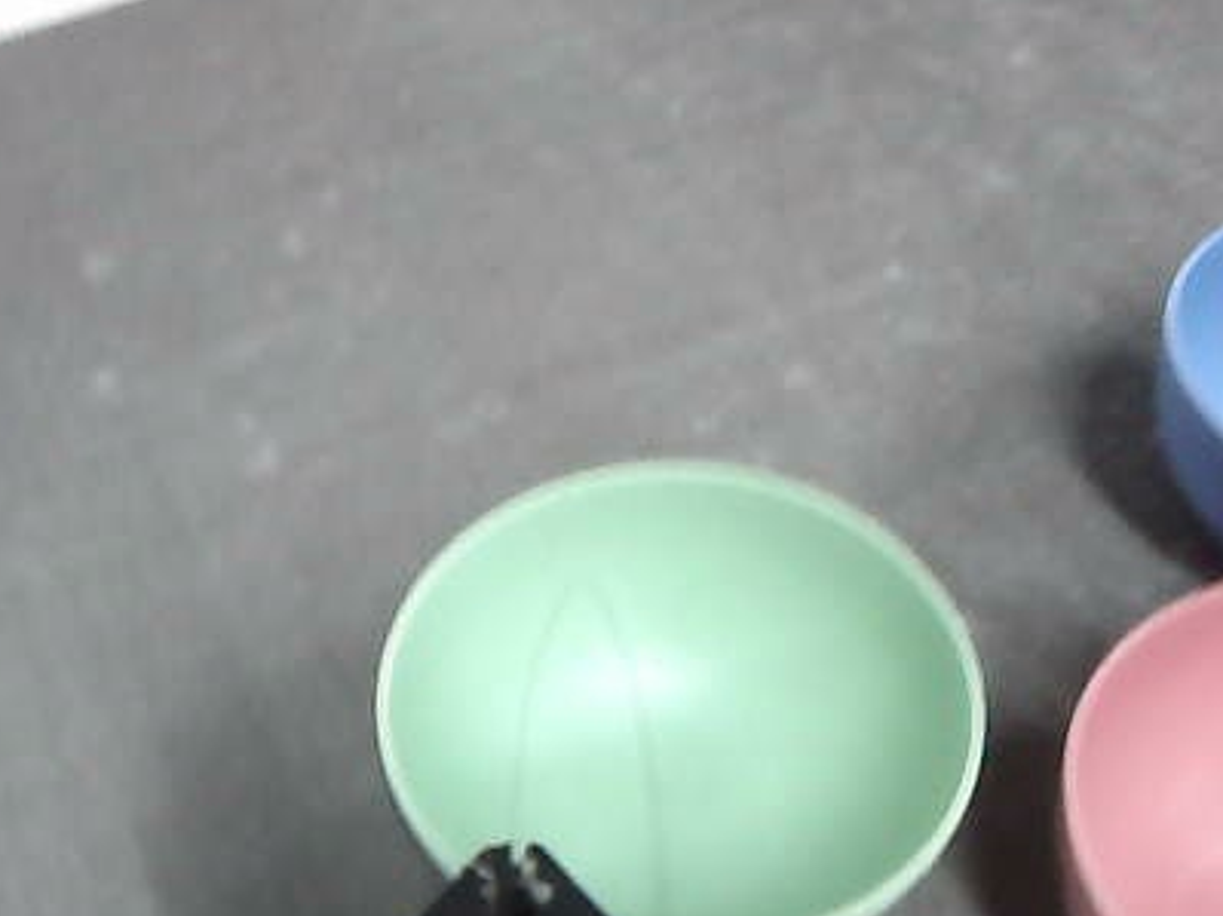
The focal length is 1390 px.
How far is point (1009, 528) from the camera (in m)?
0.468
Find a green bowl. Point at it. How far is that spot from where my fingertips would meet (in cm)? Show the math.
Where the fingertips would meet: at (513, 892), depth ≈ 13.3 cm
Green bowl: at (669, 672), depth ≈ 41.8 cm
Forward = object depth - fingertip depth = 41.8 - 13.3 = 28.5 cm
Right of the fingertips ≈ 4.7 cm
Down from the fingertips ≈ -0.9 cm
Total distance = sqrt(forward^2 + right^2 + down^2) = sqrt(28.5^2 + 4.7^2 + (-0.9)^2) = 28.9 cm
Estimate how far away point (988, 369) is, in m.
0.513
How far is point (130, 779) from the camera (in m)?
0.432
